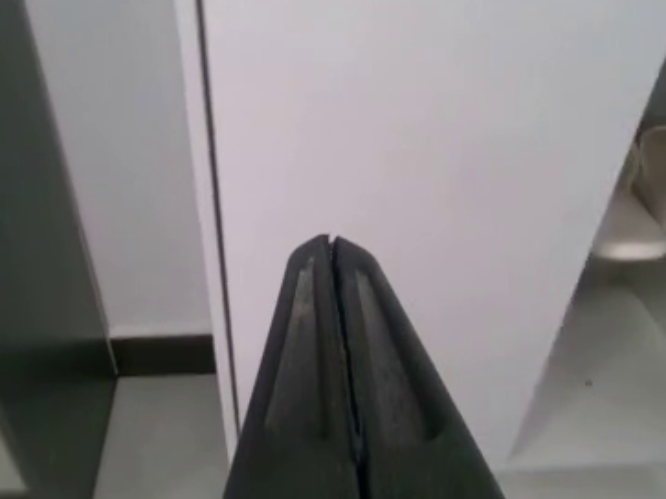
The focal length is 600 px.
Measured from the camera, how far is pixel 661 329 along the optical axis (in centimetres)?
66.4

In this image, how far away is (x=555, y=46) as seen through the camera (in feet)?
1.00

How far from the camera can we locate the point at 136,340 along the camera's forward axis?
71.9 centimetres

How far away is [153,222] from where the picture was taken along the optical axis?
0.63 m

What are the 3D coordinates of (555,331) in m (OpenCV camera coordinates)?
(0.152, 0.057, 0.426)

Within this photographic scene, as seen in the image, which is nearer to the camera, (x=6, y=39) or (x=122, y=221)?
(x=6, y=39)

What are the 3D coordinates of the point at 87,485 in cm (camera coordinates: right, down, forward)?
(-26.0, 24.9, 60.1)

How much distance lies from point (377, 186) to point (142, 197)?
356 mm

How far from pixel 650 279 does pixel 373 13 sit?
1.762 ft

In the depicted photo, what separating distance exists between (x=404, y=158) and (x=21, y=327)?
33.7 cm

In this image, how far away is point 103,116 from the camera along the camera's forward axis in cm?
56.2

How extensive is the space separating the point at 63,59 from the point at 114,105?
5.8cm

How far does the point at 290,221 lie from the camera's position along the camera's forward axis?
34.6 cm

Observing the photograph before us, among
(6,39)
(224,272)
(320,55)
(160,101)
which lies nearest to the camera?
(320,55)

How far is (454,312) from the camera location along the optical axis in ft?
1.33

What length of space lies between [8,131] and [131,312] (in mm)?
298

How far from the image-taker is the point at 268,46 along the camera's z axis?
0.935 feet

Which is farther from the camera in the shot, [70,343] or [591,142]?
[70,343]

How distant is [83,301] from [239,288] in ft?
1.08

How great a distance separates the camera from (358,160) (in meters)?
0.33

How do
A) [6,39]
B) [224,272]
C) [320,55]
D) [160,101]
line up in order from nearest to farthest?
[320,55]
[224,272]
[6,39]
[160,101]

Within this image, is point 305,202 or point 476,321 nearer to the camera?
point 305,202

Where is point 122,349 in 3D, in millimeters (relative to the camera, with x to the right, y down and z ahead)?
(-265, 125, 726)
